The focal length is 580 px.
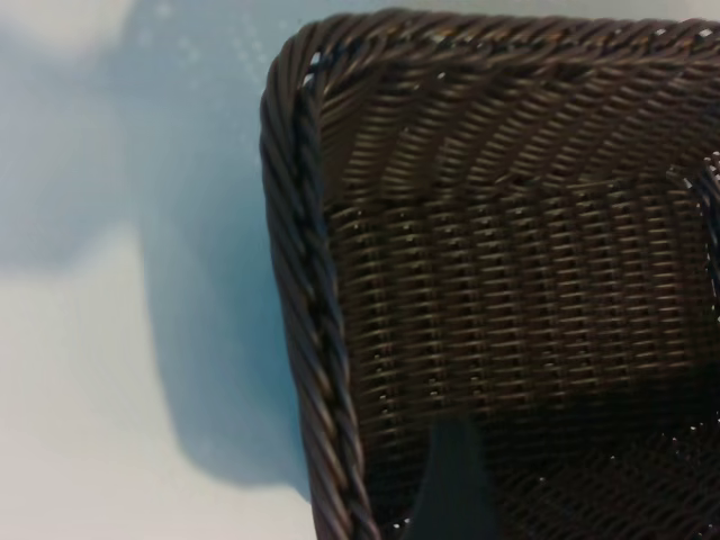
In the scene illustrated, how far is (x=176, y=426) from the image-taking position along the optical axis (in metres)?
0.233

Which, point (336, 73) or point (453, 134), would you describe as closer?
point (336, 73)

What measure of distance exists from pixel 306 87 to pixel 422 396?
140 mm

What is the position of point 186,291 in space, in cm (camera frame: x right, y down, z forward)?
(-7.2, 1.5, 23.2)

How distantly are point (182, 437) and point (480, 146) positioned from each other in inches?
6.46

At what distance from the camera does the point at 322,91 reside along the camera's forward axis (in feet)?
0.495

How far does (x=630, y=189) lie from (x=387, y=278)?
12.5 centimetres

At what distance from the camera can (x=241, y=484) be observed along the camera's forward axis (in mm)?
241

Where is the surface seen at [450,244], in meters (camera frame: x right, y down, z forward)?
(0.036, -0.004, 0.249)

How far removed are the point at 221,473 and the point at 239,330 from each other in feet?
0.192

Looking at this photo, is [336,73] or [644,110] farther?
[644,110]

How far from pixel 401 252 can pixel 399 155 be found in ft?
0.142

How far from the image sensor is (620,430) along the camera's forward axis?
0.875 feet

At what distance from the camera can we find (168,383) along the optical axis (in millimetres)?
231

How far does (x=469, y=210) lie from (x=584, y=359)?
8.7 centimetres

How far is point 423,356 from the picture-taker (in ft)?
0.789

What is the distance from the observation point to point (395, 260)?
24.2 cm

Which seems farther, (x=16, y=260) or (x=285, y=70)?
(x=16, y=260)

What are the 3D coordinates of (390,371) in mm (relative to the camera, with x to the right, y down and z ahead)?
(10, 47, 235)

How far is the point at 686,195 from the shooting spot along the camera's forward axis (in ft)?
0.933

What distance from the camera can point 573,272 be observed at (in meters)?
0.266
